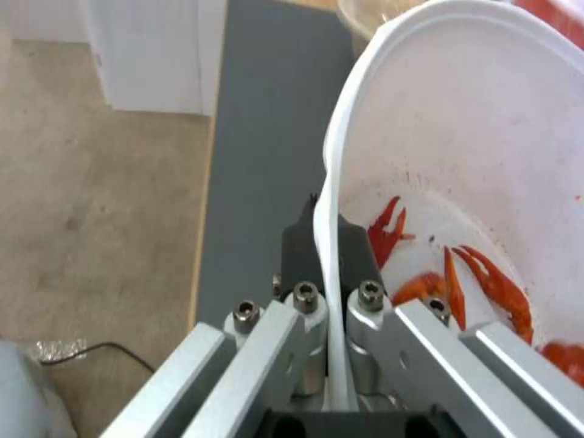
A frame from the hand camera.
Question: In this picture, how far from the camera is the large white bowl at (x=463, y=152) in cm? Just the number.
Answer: 18.7

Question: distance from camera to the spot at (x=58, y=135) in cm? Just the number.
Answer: 123.6

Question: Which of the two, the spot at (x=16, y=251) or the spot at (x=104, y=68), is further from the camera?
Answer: spot at (x=104, y=68)

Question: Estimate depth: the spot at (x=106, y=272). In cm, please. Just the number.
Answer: 99.0

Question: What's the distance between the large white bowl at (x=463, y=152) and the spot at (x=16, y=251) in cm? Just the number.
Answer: 131.2

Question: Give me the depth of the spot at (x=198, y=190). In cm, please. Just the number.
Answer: 121.4

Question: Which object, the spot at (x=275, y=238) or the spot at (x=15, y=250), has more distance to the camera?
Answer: spot at (x=15, y=250)

